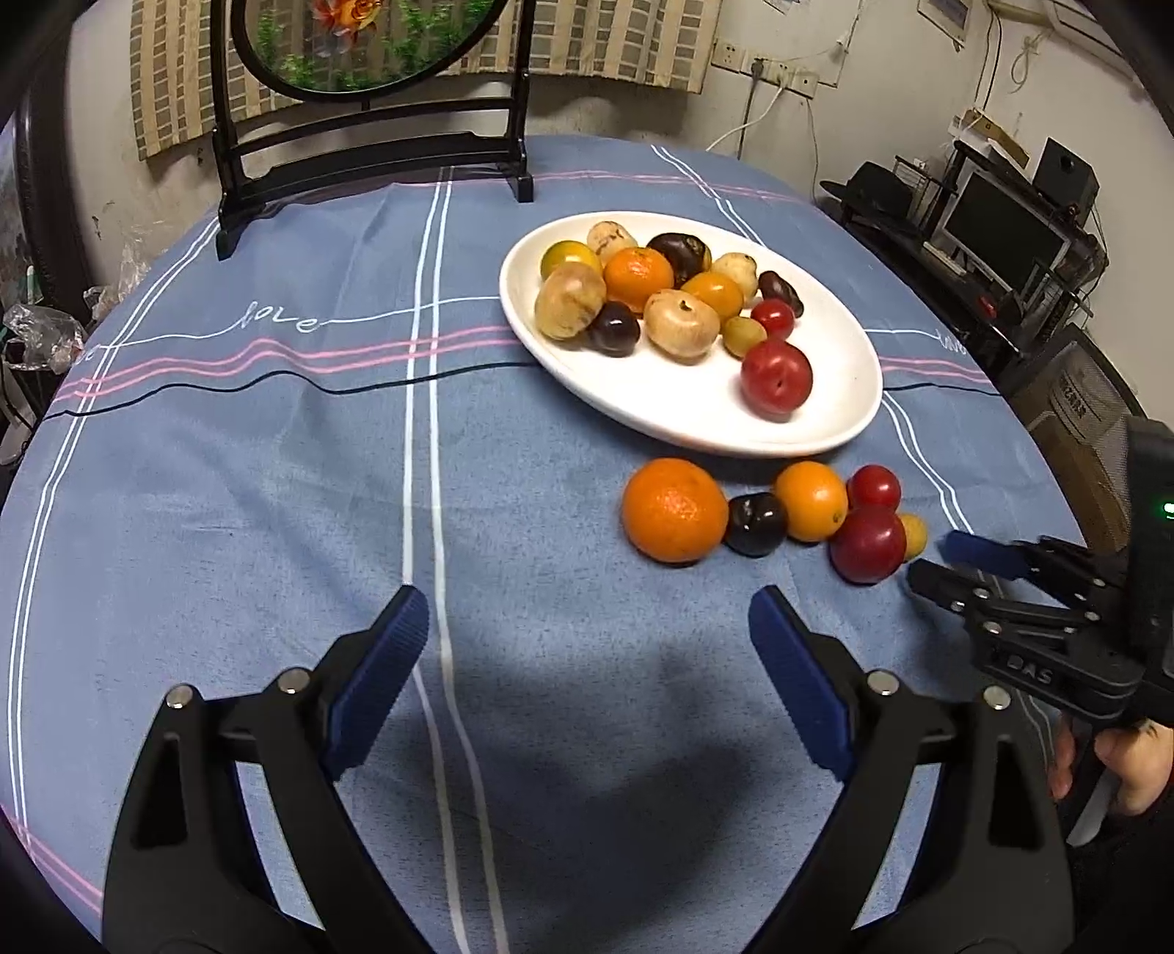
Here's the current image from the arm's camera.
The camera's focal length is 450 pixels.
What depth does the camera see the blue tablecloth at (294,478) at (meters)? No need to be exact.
0.18
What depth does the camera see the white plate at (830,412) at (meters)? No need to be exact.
0.24
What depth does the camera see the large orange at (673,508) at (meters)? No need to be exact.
0.17
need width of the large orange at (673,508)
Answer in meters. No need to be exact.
0.04
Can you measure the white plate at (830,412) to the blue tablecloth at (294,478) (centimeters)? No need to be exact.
29
